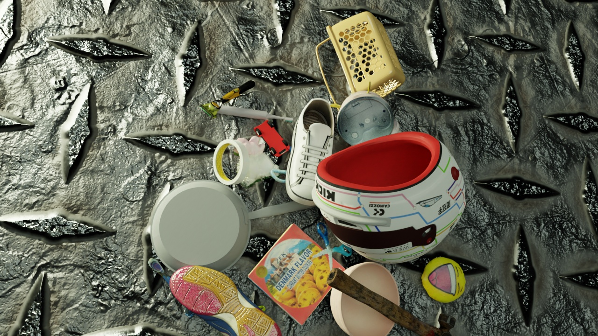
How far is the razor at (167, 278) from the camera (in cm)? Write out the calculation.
Opposite edges: (149, 258), (193, 316)
Actual size across the view ≈ 14.1 cm
Apparent size = √((193 − 149)² + (316 − 258)²) = 73 px
Focal length ≈ 430 px
Depth = focal length × actual size ÷ apparent size = 430 × 14.1 ÷ 73 = 83.1 cm
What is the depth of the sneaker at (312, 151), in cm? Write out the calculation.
Opposite edges: (321, 98), (301, 204)
Actual size across the view ≈ 22.5 cm
Apparent size = √((321 − 301)² + (204 − 98)²) = 108 px
Depth = focal length × actual size ÷ apparent size = 430 × 22.5 ÷ 108 = 89.6 cm
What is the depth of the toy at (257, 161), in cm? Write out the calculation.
Opposite edges: (253, 136), (253, 183)
Actual size across the view ≈ 10.2 cm
Apparent size = 183 − 136 = 47 px
Depth = focal length × actual size ÷ apparent size = 430 × 10.2 ÷ 47 = 93.3 cm
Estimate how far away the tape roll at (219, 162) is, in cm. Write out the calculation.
Opposite edges: (230, 139), (230, 185)
Actual size across the view ≈ 9.5 cm
Apparent size = 185 − 139 = 46 px
Depth = focal length × actual size ÷ apparent size = 430 × 9.5 ÷ 46 = 88.8 cm
